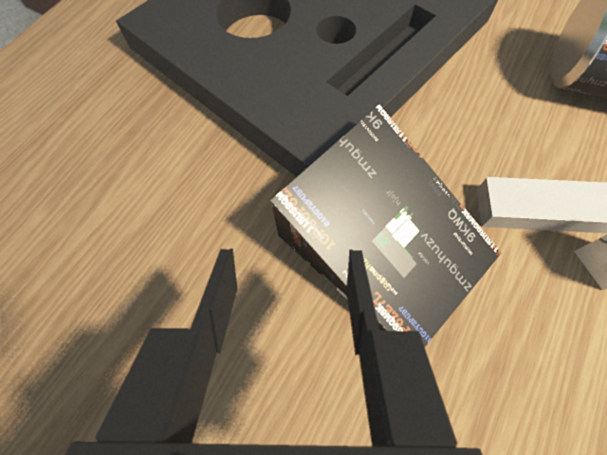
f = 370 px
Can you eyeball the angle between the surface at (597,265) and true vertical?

Approximately 0°.

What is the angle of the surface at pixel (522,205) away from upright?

Approximately 90°.

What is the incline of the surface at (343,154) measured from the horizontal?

Approximately 24°.

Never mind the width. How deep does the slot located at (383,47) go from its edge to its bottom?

Approximately 1.7 cm.

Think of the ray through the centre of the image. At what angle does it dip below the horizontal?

Approximately 66°.

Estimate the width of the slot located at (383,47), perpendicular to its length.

Approximately 1.8 cm.

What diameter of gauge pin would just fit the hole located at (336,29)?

Approximately 2.8 cm.

